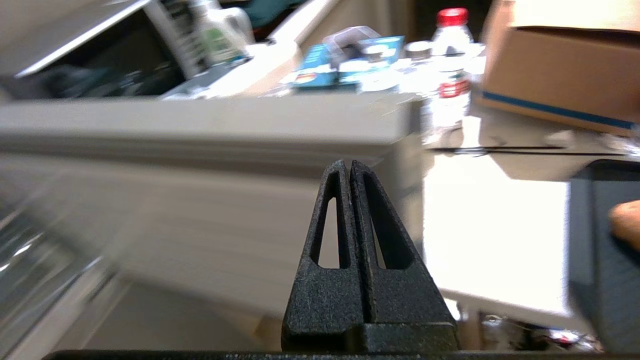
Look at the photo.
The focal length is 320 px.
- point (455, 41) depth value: 57.6 centimetres.
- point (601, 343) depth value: 35.7 centimetres.
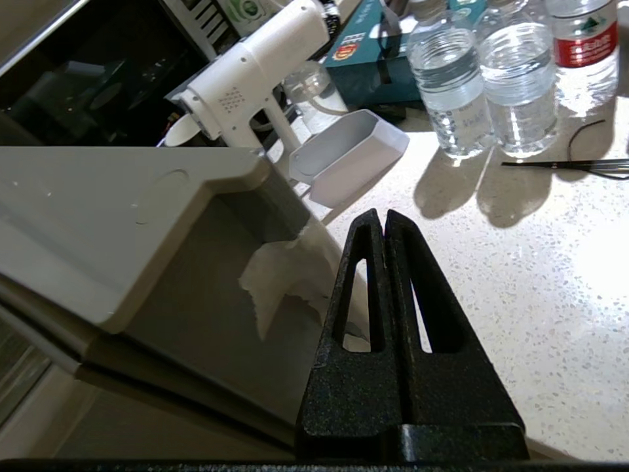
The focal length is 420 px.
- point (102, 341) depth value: 10.2 centimetres.
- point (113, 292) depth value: 10.0 centimetres.
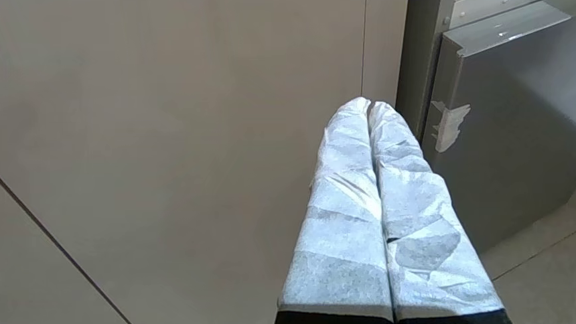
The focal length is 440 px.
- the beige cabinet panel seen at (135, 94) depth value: 44.3 centimetres.
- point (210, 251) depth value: 67.8 centimetres.
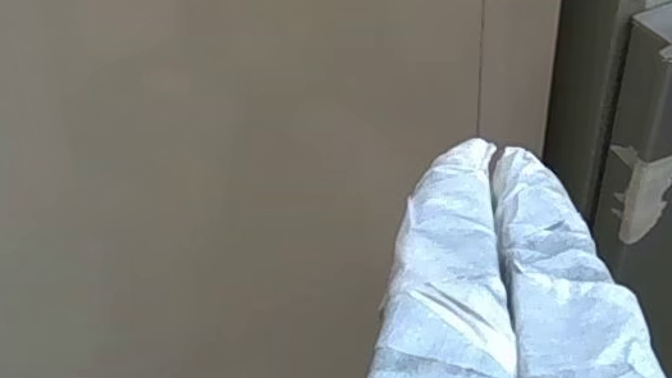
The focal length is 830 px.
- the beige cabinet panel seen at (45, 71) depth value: 42.7 centimetres.
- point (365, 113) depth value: 54.8 centimetres.
